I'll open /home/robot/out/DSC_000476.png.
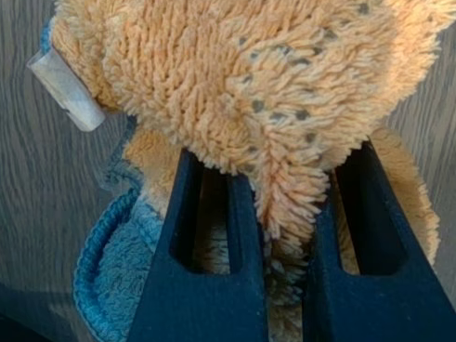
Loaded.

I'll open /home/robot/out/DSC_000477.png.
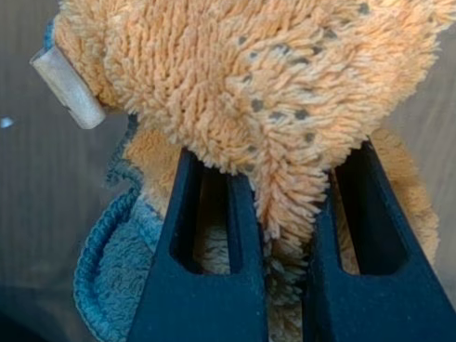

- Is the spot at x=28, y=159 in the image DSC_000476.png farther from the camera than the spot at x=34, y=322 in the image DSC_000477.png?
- no
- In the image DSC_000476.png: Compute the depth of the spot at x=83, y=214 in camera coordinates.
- about 47.1 cm
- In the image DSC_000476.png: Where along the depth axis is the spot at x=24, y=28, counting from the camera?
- about 40.3 cm
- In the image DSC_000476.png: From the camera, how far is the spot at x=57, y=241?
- about 48.4 cm
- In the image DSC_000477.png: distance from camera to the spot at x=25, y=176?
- about 47.4 cm
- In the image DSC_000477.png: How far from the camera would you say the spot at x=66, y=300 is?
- about 53.4 cm
